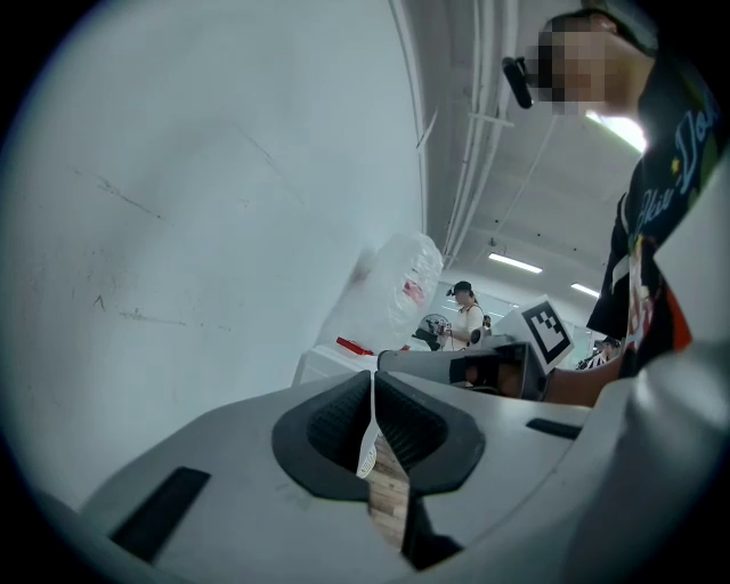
> Which has the larger depth value, the container at (x=331, y=363) or the point at (x=368, y=221)?
The point at (x=368, y=221).
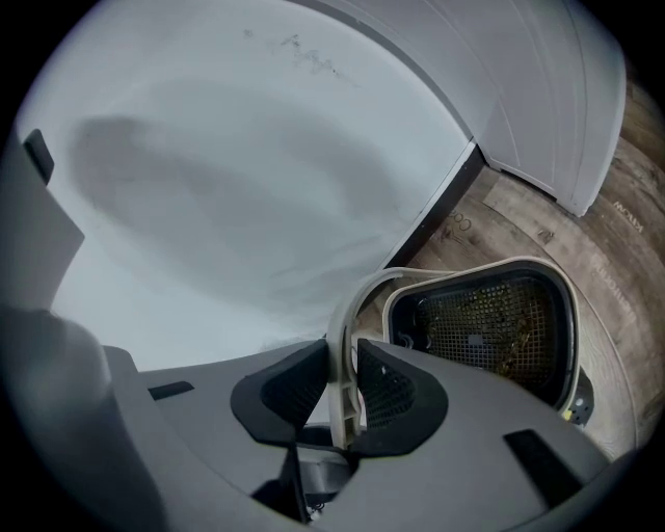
> Which has the larger depth value, the white wall at (x=261, y=156) or the point at (x=428, y=234)?
The point at (x=428, y=234).
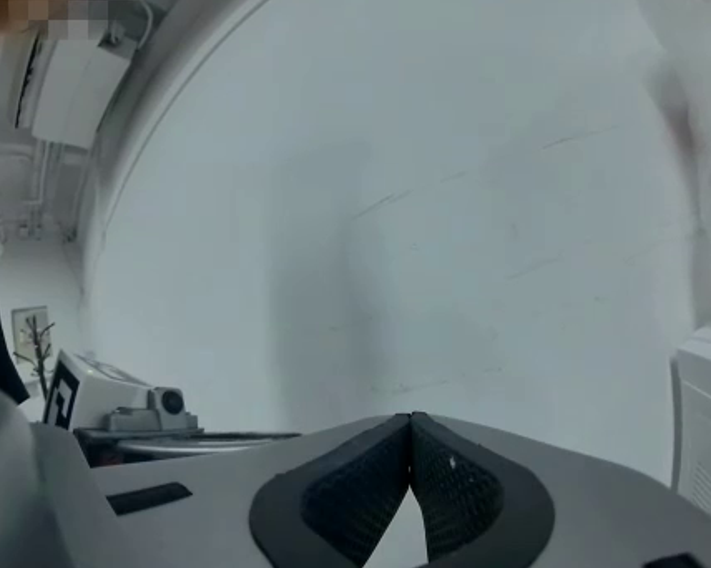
> Which has the larger depth value, the point at (x=539, y=163) or the point at (x=233, y=328)?
The point at (x=233, y=328).
